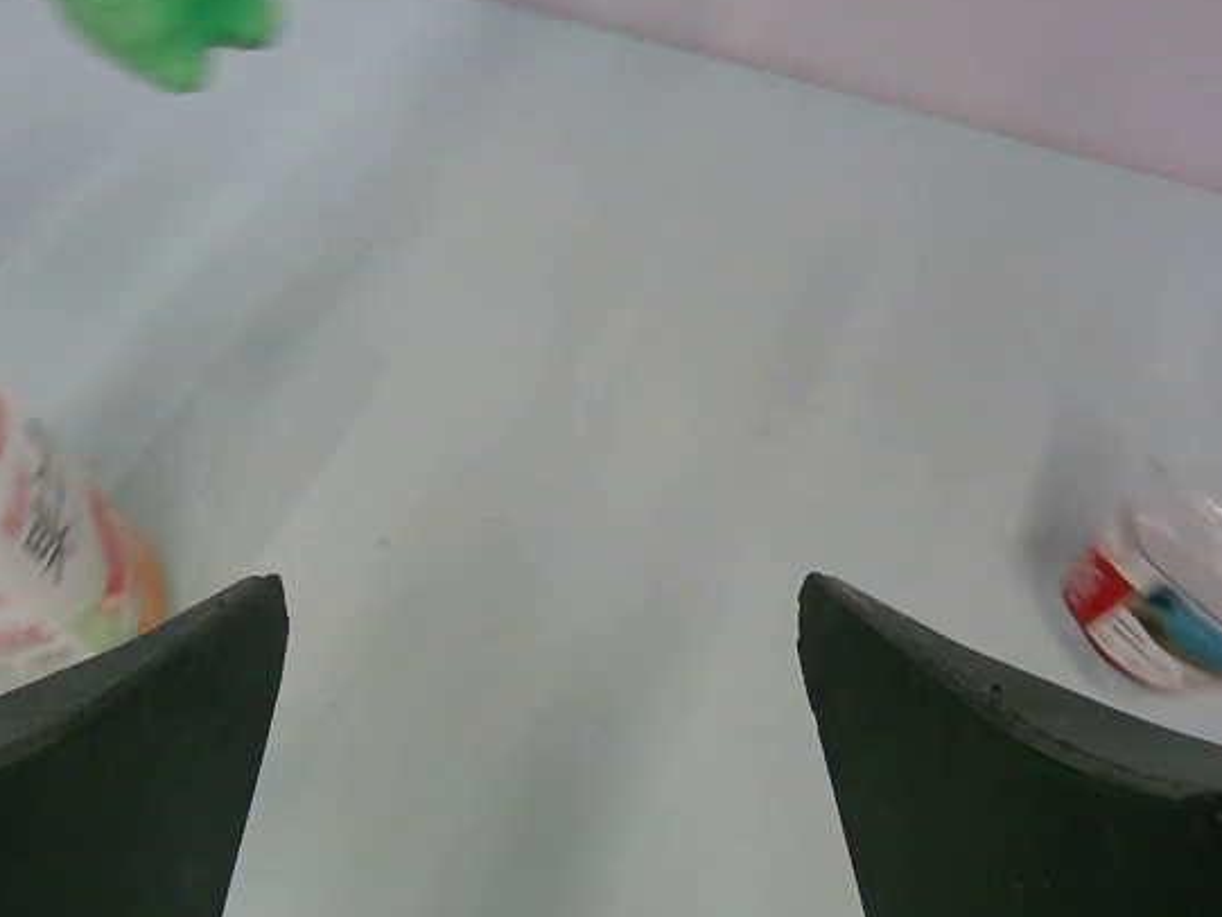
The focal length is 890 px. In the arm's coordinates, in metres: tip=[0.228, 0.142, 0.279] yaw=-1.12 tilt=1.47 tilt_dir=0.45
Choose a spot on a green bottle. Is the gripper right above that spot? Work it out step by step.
Green bottle: pixel (156, 5)
Going straight down, the gripper lands at: (575, 880)
Gap right in the image ≈ -0.107 m
Gap up in the image ≈ 0.179 m
Image right, in the arm's axes = (cos(yaw), sin(yaw)) = (cos(-1.12), sin(-1.12)) = (0.436, -0.900)
Image up, in the arm's axes = (-sin(yaw), cos(yaw)) = (0.900, 0.436)
Move = gap right × image right + gap up × image up = -0.107 × (0.436, -0.900) + 0.179 × (0.900, 0.436) = (0.114, 0.174) m
New position = tip + move = (0.228, 0.142) + (0.114, 0.174) = (0.342, 0.316) m
Length of the move = √(0.114² + 0.174²) = 0.208 m
Lined up (within 0.02 m)? 0.208 ≥ 0.02, so no
